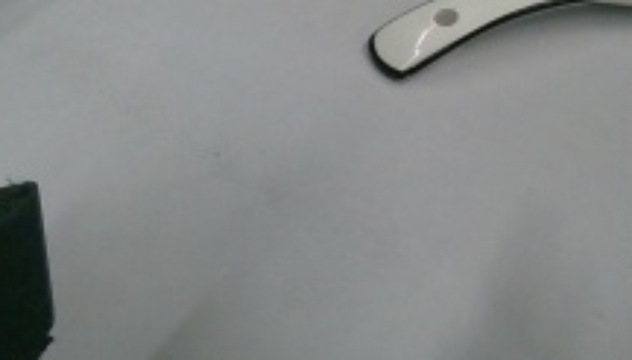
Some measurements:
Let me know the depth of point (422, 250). 138 millimetres
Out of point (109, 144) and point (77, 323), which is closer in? Point (77, 323)
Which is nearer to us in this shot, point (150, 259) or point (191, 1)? Point (150, 259)
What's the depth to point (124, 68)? 158 millimetres
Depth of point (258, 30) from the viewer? 172 millimetres
